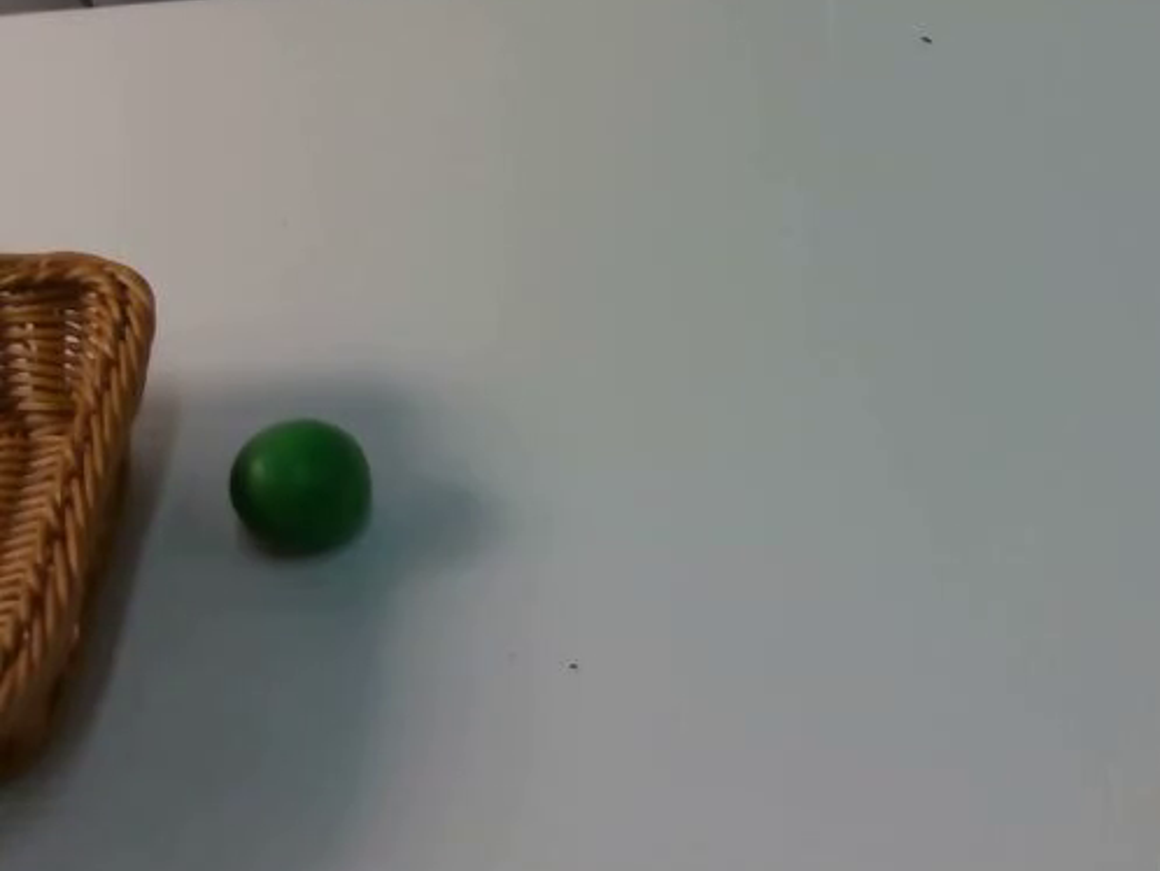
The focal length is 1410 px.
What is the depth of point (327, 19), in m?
0.691
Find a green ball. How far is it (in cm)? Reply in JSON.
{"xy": [303, 478], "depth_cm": 45.5}
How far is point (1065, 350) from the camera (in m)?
0.522
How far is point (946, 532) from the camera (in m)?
0.468
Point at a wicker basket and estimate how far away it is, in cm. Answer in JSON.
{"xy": [75, 310], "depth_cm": 49.7}
